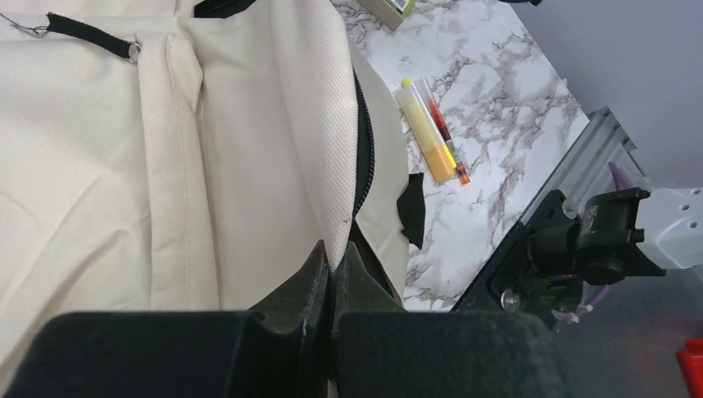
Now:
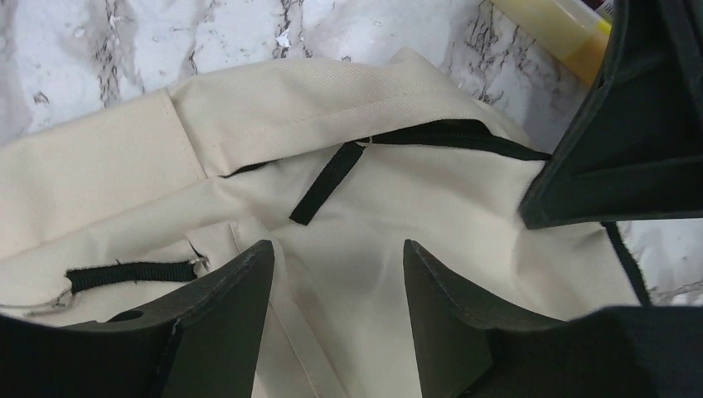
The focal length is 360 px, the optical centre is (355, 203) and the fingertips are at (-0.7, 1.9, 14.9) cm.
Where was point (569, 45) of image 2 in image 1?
[427, 146]
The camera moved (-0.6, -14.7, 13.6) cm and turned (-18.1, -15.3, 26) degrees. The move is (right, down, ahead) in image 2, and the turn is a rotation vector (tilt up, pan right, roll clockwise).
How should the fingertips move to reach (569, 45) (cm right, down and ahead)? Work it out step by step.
In image 1: (427, 146)
Lens distortion: small
Without the rotation = (427, 146) rotated by (18.1, 15.3, -26) degrees = (479, -47)
Shift in y = -47 - 45 = -92 px
Pixels from centre = -47 - 203 = -250 px
Depth = (focal length * move down - pixels from centre * move ahead) / shift = (360 * (-14.7) - (-250) * 13.6) / (-92) = (-5292 - (-3400)) / (-92) = -1892 / (-92) = 20.6 cm
Right of the camera: about 12.5 cm
Down from the camera: about -9.1 cm
From the fingertips = (right, down, depth) - fingertips = (12.5, -9.1, 20.6) - (-0.7, 1.9, 14.9) = (13.2, -11.0, 5.7) cm
Would closing now pinch that exact spot? no
